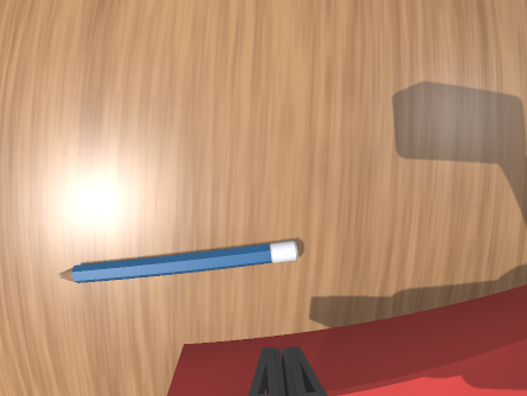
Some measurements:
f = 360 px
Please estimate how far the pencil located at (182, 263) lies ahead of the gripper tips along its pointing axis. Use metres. around 0.041 m
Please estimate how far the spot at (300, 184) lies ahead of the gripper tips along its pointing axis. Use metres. around 0.055 m
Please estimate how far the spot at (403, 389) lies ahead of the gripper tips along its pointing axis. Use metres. around 0.038 m
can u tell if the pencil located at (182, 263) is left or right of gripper left
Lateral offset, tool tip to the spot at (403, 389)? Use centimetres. right: 7.5 cm
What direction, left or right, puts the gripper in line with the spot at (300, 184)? right
